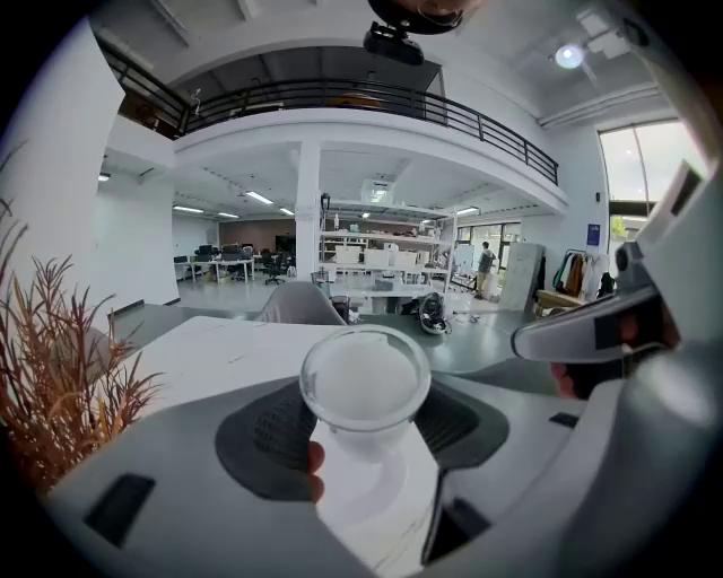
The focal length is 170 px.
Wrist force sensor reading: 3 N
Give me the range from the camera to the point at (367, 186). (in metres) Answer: 2.08
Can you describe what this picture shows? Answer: A fisheye view from a gripper shows a clear, round-rimmed container held over a white table, with a bright open workspace, shelves and a railed upper level behind it.
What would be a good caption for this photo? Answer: A gripper at work in a bright, high-ceilinged workspace.
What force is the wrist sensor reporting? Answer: 3 N
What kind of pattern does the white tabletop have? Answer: It has thin grey veins like marble.
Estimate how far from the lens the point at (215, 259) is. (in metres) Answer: 4.56
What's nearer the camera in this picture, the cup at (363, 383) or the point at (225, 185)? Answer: cup at (363, 383)
